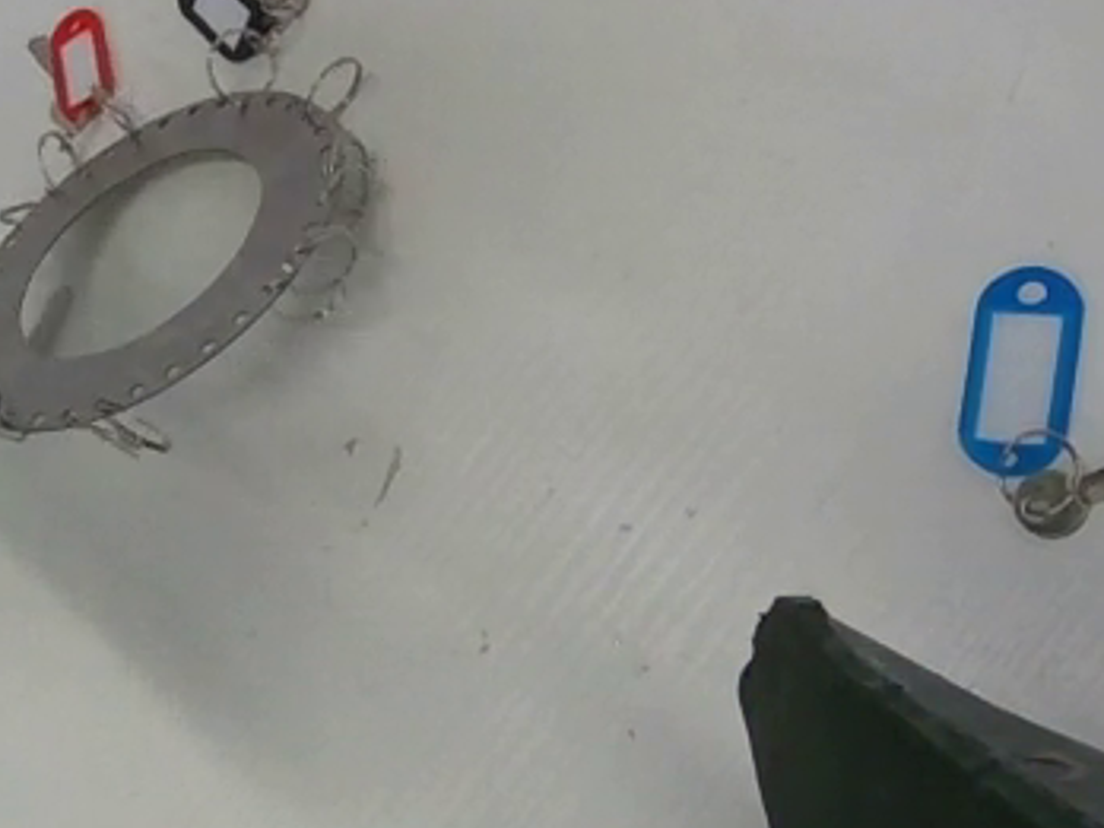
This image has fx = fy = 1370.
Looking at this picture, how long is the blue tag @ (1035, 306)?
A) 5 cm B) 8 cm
A) 5 cm
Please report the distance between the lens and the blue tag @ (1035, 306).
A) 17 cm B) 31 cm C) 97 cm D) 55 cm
B) 31 cm
